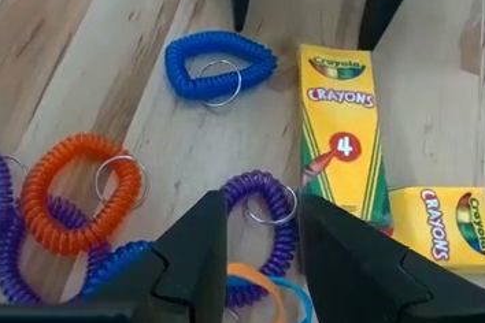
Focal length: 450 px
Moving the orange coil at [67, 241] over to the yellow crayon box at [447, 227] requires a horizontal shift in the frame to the right.
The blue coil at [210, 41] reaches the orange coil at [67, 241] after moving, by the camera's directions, 5 cm to the left, 9 cm down and 6 cm back.
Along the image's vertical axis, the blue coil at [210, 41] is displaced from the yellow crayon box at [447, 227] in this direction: up.
